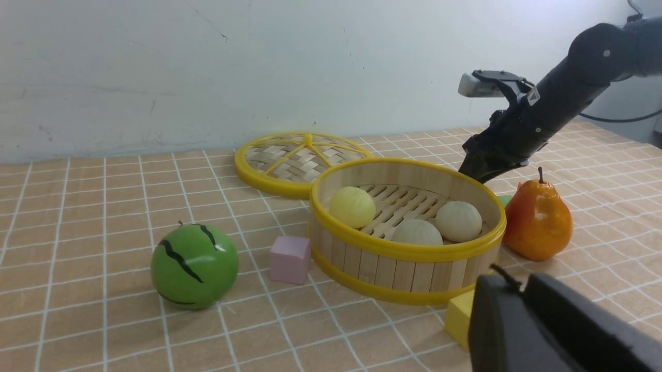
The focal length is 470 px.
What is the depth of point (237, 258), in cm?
44.1
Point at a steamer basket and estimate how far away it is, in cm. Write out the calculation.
Pixel: (408, 251)
Edges: (313, 222), (501, 241)
Size in the image = sqrt((501 - 313)**2 + (241 - 222)**2) = 189 px
Real size ~ 19.4 cm
Distance from the camera = focal length * real size / size in the image = 470 * 19.4 / 189 = 48.2 cm
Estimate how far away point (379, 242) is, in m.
0.446
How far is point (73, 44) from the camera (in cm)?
64.1
